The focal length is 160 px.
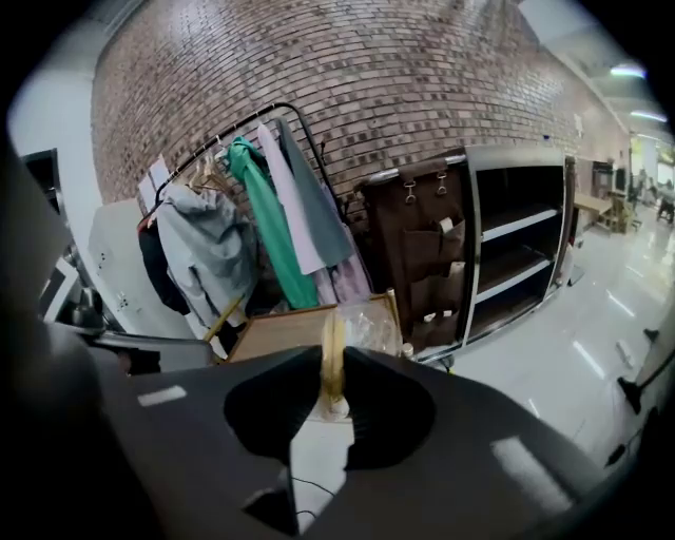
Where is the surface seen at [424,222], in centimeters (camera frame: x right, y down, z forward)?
(27.4, -14.6, 45.2)

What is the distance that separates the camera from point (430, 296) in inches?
22.15

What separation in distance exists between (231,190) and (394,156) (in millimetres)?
992

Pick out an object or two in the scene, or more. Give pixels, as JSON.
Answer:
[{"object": "slipper", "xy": [332, 325]}]

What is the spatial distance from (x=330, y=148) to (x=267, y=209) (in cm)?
55.9

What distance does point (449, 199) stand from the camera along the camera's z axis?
0.41 meters

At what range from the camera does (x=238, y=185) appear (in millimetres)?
809

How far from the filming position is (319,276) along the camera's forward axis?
71.4 centimetres

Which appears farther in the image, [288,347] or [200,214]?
[200,214]

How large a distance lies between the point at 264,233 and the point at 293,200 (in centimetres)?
16.1

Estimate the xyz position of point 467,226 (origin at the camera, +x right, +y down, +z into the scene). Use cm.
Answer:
(44.3, -14.4, 44.2)

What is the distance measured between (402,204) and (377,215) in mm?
90

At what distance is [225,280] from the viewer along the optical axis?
74.6 centimetres

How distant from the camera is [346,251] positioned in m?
0.51

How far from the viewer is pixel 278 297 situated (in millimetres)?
1160

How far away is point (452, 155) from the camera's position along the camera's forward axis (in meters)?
0.35

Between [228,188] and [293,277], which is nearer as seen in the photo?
[293,277]
